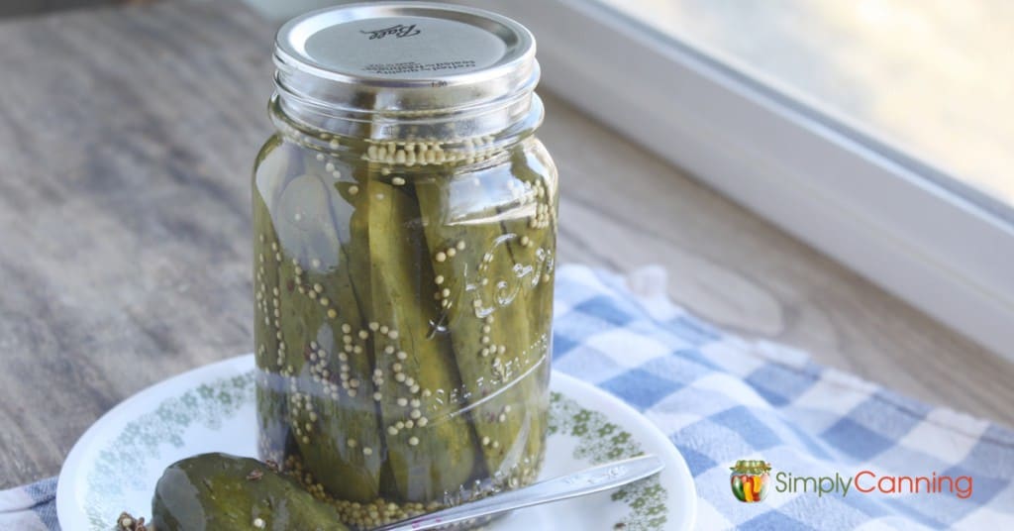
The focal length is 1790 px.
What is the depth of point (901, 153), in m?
0.869
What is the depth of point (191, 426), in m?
0.665
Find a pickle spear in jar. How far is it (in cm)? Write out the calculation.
Pixel: (326, 352)
Edges: (301, 177), (344, 497)
Apparent size = sqrt((344 - 301)^2 + (497 - 177)^2) = 323 px
Actual size: about 10.8 cm
Depth = focal length * actual size / apparent size = 1790 * 10.8 / 323 = 59.9 cm
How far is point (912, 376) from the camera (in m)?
0.814
